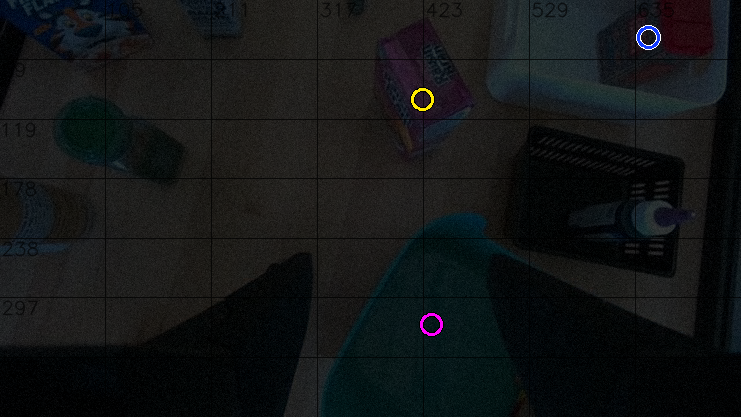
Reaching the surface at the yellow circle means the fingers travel 0.025 m to the right, 0.035 m up and 0.168 m forward.
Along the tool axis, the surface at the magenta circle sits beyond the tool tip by 0.200 m.
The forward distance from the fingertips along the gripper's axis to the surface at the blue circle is 0.283 m.
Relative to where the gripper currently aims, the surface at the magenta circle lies 0.049 m to the right and 0.175 m down.
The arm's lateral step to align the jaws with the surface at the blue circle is 0.249 m to the right.
